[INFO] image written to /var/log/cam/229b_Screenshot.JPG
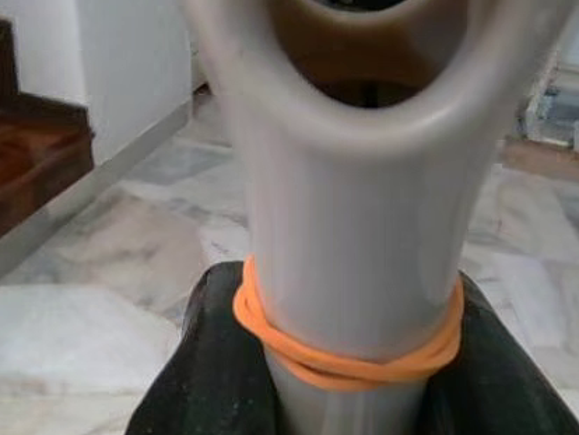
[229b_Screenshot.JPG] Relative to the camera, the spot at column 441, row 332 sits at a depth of 2.5 inches.
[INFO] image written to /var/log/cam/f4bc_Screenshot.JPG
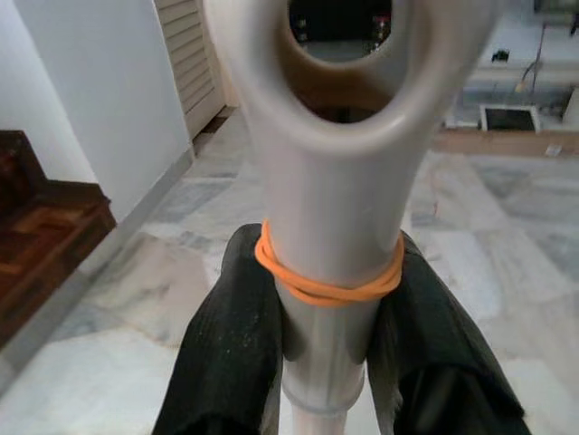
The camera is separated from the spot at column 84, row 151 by 40.0 inches.
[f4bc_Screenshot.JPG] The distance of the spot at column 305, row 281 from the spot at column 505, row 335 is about 39.2 inches.
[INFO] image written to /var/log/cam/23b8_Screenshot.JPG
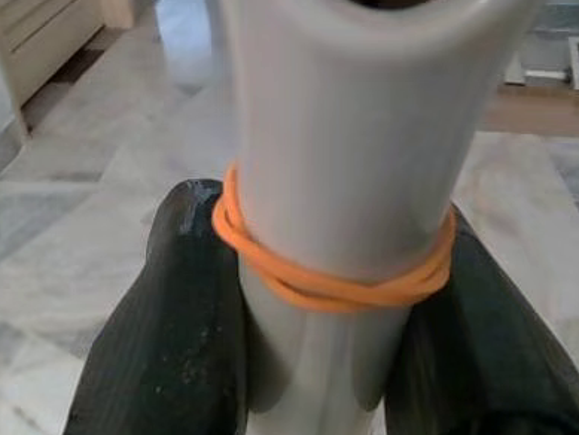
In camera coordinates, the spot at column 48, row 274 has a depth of 42.5 inches.
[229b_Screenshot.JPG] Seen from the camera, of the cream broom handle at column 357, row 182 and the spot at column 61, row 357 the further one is the spot at column 61, row 357.
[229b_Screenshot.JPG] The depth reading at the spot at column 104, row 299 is 44.1 inches.
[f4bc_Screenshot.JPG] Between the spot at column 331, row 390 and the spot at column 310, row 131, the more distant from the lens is the spot at column 331, row 390.
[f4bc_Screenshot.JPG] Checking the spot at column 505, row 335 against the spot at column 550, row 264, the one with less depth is the spot at column 505, row 335.
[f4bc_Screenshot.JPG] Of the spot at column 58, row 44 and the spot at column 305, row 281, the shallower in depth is the spot at column 305, row 281.
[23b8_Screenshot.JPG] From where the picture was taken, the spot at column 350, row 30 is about 2.5 inches away.
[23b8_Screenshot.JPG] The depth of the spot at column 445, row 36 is 2.6 inches.
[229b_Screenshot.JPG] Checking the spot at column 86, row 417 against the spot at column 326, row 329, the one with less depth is the spot at column 326, row 329.
